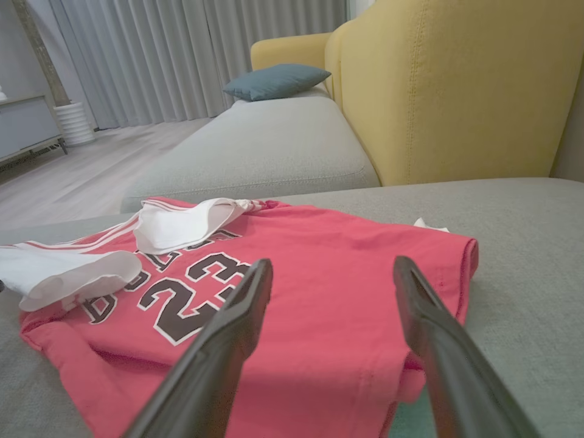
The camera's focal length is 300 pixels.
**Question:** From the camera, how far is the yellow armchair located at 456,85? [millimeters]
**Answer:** 455

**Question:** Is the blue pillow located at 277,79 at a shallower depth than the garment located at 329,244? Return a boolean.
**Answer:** False

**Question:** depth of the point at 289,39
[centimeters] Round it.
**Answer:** 263

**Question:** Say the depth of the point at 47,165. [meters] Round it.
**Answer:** 2.58

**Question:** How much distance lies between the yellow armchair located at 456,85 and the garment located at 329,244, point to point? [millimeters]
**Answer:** 365

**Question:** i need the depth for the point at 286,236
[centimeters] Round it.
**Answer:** 30

